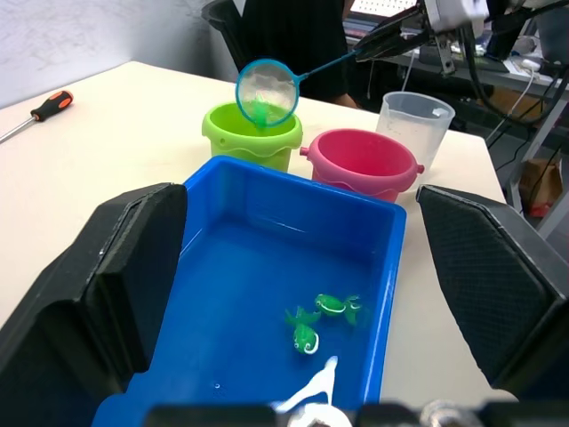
Please report the distance between the lens and the spot at (x=331, y=338). Answer: 27.1 centimetres
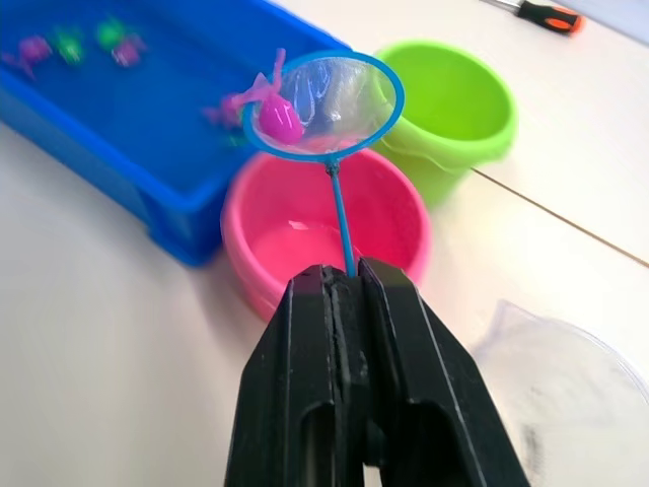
Please report the distance between the lens and the spot at (x=26, y=181). Answer: 27.0 centimetres
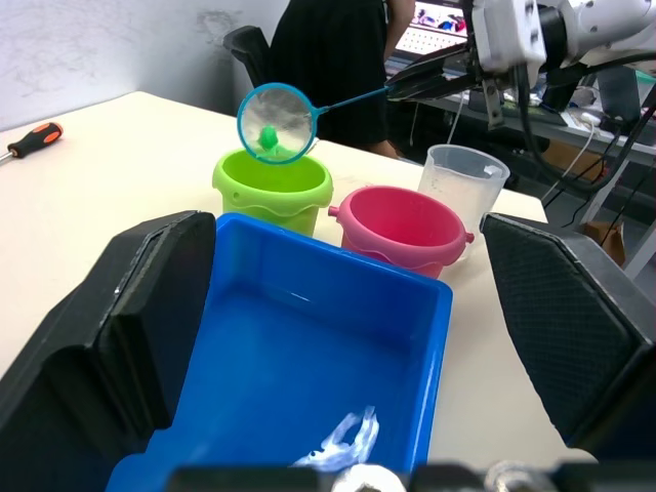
Please report the distance between the lens and the spot at (x=292, y=351). Answer: 31.8 centimetres
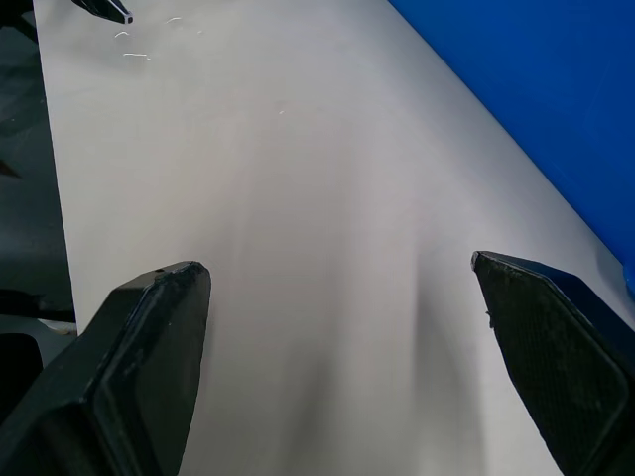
Please report the distance between the lens and the spot at (x=540, y=323). Answer: 7.2 centimetres
